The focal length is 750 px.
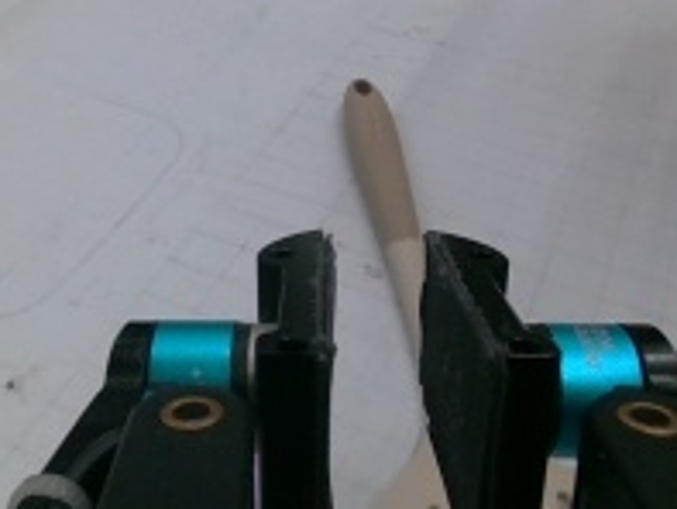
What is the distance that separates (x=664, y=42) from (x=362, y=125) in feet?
0.705

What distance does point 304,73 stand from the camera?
1.351 feet

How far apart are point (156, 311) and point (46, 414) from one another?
57mm

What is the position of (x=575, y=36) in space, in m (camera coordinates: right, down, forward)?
(0.141, -0.131, 0.454)

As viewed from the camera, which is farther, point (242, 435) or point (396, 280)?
point (396, 280)

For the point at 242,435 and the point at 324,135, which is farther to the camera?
the point at 324,135

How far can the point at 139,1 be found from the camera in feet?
1.522

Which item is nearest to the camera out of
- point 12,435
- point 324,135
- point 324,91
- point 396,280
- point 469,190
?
point 12,435

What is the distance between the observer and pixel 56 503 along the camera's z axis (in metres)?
0.063

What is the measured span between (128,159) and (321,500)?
11.79 inches

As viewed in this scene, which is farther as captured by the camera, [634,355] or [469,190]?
[469,190]

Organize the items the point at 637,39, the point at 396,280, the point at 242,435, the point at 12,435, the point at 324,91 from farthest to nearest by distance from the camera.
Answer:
1. the point at 637,39
2. the point at 324,91
3. the point at 396,280
4. the point at 12,435
5. the point at 242,435

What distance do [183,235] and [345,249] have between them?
7.0 centimetres

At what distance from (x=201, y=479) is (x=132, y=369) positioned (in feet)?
0.068

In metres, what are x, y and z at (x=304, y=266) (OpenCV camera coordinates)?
(-0.004, 0.001, 0.089)

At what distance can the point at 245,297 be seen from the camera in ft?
0.974

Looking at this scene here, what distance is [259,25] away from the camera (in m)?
0.448

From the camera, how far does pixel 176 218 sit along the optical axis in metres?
0.327

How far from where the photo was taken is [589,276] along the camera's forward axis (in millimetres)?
314

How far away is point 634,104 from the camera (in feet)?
1.331

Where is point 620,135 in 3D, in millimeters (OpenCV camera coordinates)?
(142, -60, 385)

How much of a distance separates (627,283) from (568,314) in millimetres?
33

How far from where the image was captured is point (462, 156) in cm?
36.7
